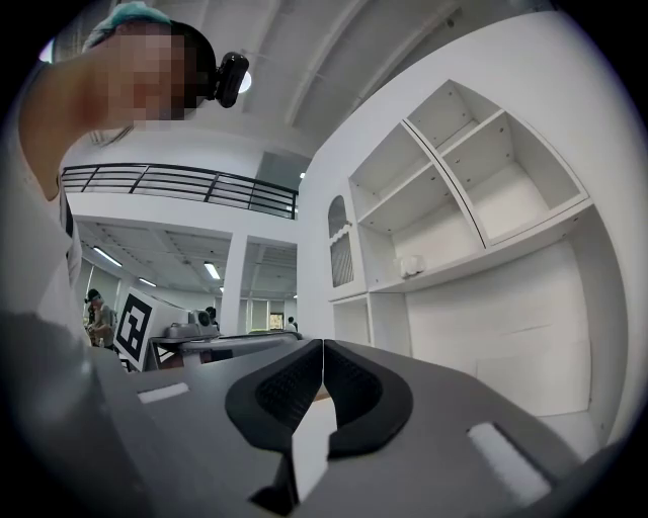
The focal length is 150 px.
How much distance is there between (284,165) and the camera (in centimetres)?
340.0

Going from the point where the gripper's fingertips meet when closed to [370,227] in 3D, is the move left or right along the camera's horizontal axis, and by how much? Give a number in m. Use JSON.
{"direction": "right", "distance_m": 0.227}

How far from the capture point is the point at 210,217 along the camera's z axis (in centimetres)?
185.6

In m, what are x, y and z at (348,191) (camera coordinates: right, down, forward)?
(0.129, -0.363, 0.761)

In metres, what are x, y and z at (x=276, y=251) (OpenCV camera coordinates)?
(-0.919, -0.174, 2.882)

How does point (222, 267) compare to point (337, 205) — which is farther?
point (222, 267)

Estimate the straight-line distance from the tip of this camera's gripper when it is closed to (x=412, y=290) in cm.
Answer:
67.2

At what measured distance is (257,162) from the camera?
121.67 inches

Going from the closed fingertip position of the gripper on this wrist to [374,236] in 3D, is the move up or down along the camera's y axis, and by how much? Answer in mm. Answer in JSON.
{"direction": "up", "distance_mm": 170}

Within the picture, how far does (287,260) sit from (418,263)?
3127mm

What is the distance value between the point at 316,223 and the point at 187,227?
1799mm

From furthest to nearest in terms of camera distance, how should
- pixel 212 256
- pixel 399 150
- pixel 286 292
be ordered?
pixel 286 292 > pixel 212 256 > pixel 399 150

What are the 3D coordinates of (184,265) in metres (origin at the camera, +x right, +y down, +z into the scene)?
(-3.584, 0.132, 3.127)

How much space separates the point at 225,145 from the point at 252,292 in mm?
4673

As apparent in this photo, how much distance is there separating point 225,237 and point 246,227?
1.202 ft

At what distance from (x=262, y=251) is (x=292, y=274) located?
162.4 centimetres

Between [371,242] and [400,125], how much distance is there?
1.802 feet

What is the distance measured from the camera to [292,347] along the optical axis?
0.097m

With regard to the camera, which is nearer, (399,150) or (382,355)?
(382,355)

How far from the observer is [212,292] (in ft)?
16.511

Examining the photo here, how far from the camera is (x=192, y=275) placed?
3801 millimetres

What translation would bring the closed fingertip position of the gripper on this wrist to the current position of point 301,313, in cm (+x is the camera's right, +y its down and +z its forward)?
(-28.5, 61.2, 175.2)

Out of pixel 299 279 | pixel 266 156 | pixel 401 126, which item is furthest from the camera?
pixel 266 156

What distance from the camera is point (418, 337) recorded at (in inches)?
22.31

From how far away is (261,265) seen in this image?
3.450 m

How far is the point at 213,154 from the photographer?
2.601 m

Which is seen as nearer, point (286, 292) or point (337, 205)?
point (337, 205)
